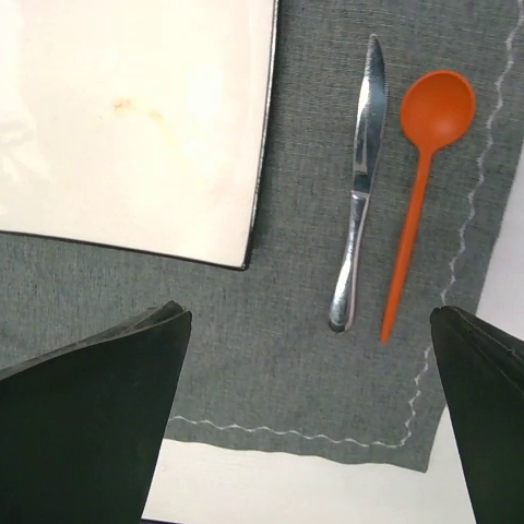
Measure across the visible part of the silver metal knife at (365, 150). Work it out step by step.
True size ≈ 18.0 cm
Endpoints: (341, 330), (380, 45)
Size in pixels = √((380 − 341)² + (330 − 45)²) = 288 px
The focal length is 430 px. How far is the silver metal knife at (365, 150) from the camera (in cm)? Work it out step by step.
Depth = focal length × true size / size in pixels = 430 × 18.0 / 288 = 26.9 cm
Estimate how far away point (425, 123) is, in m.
0.248
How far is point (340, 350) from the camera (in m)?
0.302
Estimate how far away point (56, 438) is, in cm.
7.5
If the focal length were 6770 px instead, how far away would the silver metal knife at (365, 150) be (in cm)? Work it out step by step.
Depth = focal length × true size / size in pixels = 6770 × 18.0 / 288 = 423.1 cm
